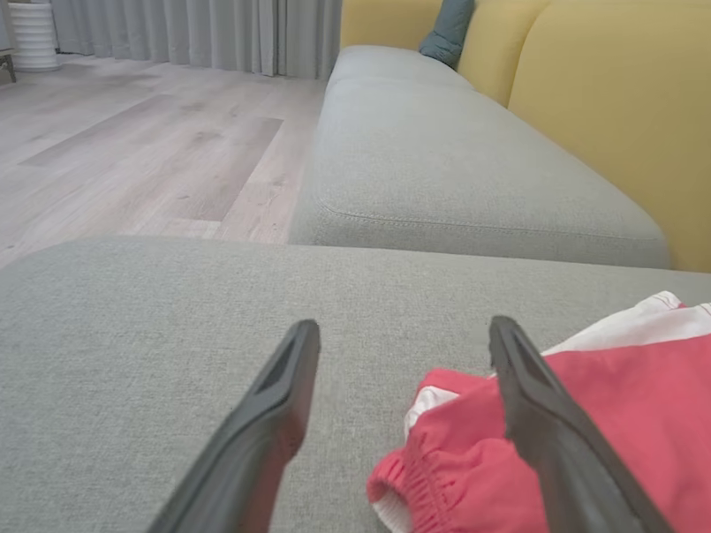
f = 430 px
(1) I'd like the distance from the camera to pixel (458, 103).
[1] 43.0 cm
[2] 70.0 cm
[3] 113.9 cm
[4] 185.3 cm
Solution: 3
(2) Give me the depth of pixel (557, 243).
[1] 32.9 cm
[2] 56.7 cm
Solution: 2
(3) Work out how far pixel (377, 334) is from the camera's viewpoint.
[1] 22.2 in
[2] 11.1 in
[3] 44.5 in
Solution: 2
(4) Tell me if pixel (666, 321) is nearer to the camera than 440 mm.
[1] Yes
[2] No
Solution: 1
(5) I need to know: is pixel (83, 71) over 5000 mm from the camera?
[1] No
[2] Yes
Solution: 1
